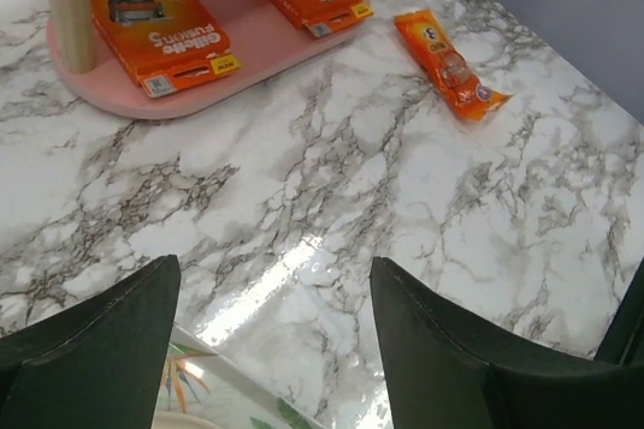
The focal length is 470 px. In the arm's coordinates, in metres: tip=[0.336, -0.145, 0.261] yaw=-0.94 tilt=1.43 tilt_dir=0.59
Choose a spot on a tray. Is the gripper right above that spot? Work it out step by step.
Tray: pixel (201, 386)
Spot straight below the gripper: (200, 397)
Error right in the picture ≈ 0.001 m
Error up in the picture ≈ 0.008 m
Picture right, in the arm's axes = (cos(yaw), sin(yaw)) = (cos(-0.94), sin(-0.94)) = (0.590, -0.808)
Picture up, in the arm's axes = (-sin(yaw), cos(yaw)) = (0.808, 0.590)
Move = error right * picture right + error up * picture up = 0.001 * (0.590, -0.808) + 0.008 * (0.808, 0.590) = (0.007, 0.004) m
Goal = tip + move = (0.336, -0.145) + (0.007, 0.004) = (0.343, -0.141) m
Distance to move = sqrt(0.007^2 + 0.004^2) = 0.008 m
Lined up (within 0.02 m)? 0.008 < 0.02, so yes
